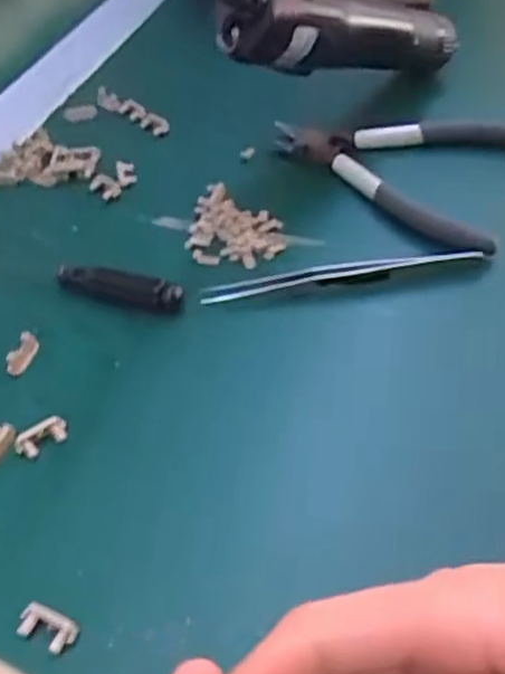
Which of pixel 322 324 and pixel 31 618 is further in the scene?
pixel 322 324

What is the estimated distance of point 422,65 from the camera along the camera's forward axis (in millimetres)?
440

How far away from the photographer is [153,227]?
369 mm

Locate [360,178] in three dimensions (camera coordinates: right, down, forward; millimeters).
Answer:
(57, -84, 383)

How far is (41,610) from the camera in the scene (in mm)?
226

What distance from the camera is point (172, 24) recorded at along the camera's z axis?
16.38 inches

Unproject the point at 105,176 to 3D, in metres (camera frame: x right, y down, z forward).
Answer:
(-0.079, -0.086, 0.391)

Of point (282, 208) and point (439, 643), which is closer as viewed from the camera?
point (439, 643)

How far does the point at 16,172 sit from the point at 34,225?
0.05 metres

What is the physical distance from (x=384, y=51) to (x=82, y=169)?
183mm

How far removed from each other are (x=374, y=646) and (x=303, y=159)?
29.9cm

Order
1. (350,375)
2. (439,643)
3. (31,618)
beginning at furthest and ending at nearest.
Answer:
1. (350,375)
2. (31,618)
3. (439,643)

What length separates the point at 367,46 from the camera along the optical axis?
0.40m

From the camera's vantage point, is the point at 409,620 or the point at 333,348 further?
the point at 333,348

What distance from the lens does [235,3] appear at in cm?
31.3

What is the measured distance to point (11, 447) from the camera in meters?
0.27

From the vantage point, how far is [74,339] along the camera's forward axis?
317 millimetres

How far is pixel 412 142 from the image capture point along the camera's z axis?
41.2 cm

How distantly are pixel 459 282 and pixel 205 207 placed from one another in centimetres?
13.5

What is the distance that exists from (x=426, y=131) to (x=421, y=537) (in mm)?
236

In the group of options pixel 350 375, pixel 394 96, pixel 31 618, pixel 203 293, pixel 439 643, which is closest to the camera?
pixel 439 643

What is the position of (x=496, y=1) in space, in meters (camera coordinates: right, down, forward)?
(0.213, -0.291, 0.633)

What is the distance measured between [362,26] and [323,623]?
0.33 meters
